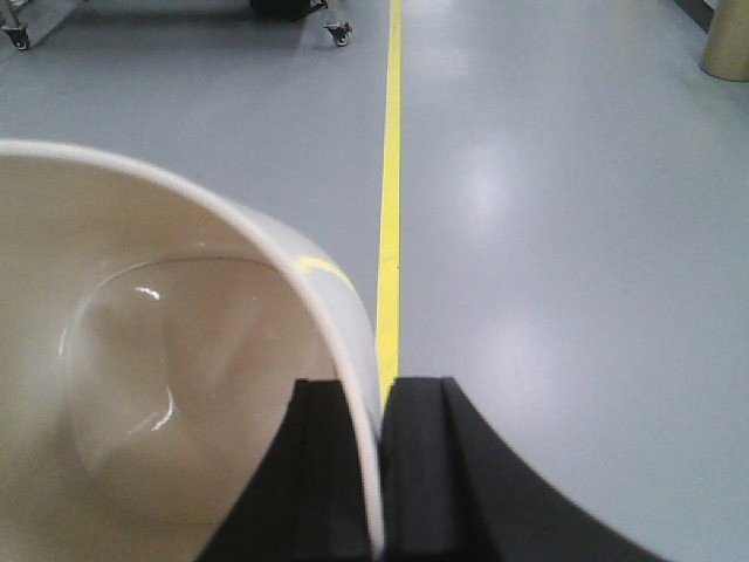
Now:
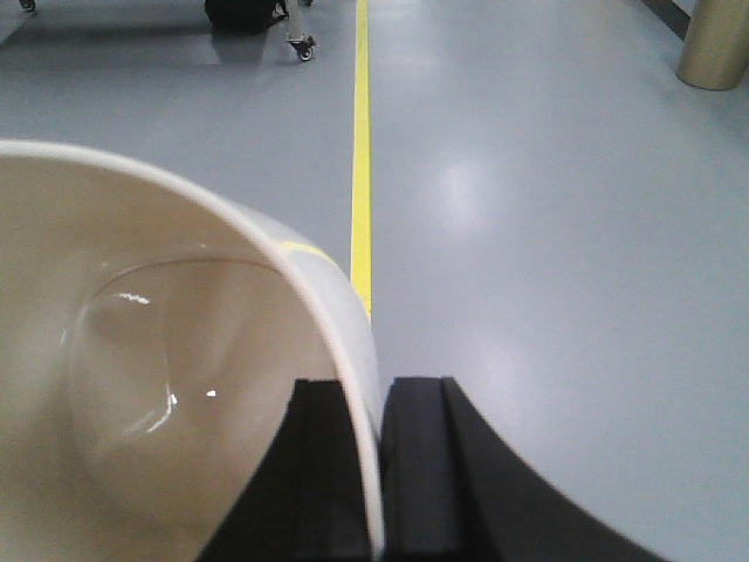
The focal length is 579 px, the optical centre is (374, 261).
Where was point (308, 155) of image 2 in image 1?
[340, 131]
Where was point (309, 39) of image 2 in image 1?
[346, 25]
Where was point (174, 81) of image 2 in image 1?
[217, 62]
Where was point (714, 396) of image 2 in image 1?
[716, 355]
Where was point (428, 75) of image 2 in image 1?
[458, 62]
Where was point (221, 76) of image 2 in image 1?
[261, 59]
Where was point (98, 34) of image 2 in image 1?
[147, 18]
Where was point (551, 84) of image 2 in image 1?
[577, 73]
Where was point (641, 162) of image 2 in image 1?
[661, 146]
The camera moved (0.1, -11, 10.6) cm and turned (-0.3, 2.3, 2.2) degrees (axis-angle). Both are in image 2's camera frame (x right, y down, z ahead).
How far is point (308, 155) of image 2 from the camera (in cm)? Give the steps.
Match in image 1: (340, 131)
Lens distortion: small
Without the rotation = (340, 131) rotated by (0.3, -2.3, -2.2) degrees = (312, 129)
Disparity in y = 129 - 155 = -26 px
Pixels from centre = 129 - 261 = -132 px
Depth = (focal length * move down - pixels from centre * move ahead) / disparity = (579 * (-11) - (-132) * 10.6) / (-26) = (-6369 - (-1399.2)) / (-26) = -4969.8 / (-26) = 191.1 cm
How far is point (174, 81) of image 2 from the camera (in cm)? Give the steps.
Match in image 1: (217, 62)
Lens distortion: small
Without the rotation = (217, 62) rotated by (0.3, -2.3, -2.2) degrees = (184, 63)
Disparity in y = 63 - 81 = -18 px
Pixels from centre = 63 - 261 = -198 px
Depth = (focal length * move down - pixels from centre * move ahead) / disparity = (579 * (-11) - (-198) * 10.6) / (-18) = (-6369 - (-2098.8)) / (-18) = -4270.2 / (-18) = 237.2 cm
